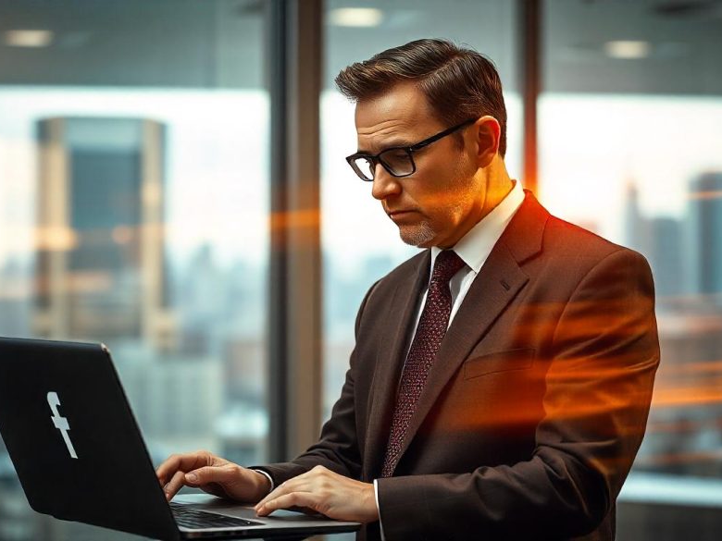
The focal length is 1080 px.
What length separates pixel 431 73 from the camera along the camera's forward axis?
187 cm

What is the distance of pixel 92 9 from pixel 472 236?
1987 mm

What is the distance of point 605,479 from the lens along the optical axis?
5.44ft

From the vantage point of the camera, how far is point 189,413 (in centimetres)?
351

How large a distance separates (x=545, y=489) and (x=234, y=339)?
2104 mm

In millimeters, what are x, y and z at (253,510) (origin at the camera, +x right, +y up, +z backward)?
(-176, -393, -1764)

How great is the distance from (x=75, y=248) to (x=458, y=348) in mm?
1890

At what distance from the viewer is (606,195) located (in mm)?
3872

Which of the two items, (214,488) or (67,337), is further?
(67,337)

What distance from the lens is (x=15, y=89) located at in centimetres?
330

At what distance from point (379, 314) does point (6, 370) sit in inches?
29.3

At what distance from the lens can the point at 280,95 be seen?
144 inches

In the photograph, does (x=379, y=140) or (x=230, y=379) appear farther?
(x=230, y=379)

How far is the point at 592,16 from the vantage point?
3928 millimetres

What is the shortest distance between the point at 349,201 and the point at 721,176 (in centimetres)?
137

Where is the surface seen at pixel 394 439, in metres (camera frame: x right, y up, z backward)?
(0.06, -0.30, -1.89)

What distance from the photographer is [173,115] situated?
352 centimetres

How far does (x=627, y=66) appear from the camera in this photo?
12.9 feet

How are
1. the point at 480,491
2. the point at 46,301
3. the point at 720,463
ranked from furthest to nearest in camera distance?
1. the point at 720,463
2. the point at 46,301
3. the point at 480,491

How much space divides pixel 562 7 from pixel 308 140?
3.52 feet

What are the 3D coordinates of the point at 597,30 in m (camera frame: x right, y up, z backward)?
(0.85, 0.86, -3.93)

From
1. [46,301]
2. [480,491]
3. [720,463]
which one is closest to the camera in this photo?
[480,491]

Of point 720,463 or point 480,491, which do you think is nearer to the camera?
point 480,491
